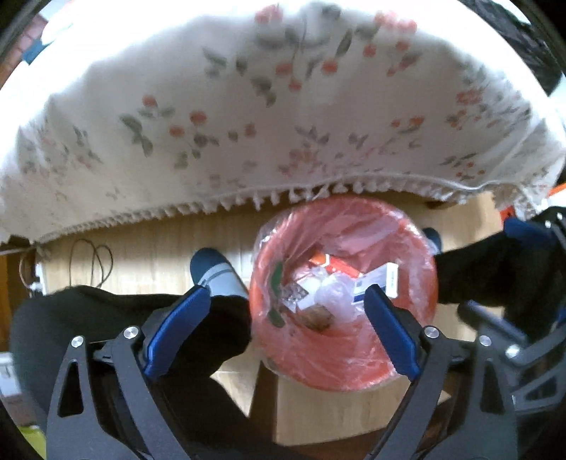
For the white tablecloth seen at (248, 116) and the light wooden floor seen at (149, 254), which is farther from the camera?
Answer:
the light wooden floor
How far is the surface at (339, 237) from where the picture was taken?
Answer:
0.442 m
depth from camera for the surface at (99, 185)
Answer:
0.186 m
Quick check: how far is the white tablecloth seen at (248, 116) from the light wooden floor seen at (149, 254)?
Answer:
0.603 m
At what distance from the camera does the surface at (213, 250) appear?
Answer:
0.574 m
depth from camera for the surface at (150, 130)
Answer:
0.129 m
